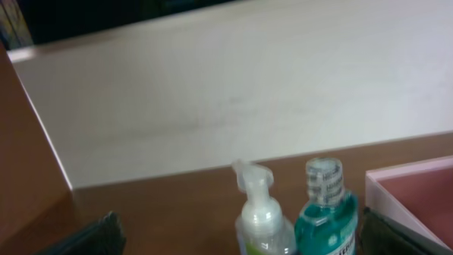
How far does the hand have to reach forward to get level with the teal bottle at (326,225)? Tell me briefly.
Answer:
Something like 3.4 inches.
What would it take, sideways and vertically, for the arm to point at the teal bottle at (326,225)? Answer in a sentence.
Answer:
Adjust 2.9 inches right and 3.5 inches down.
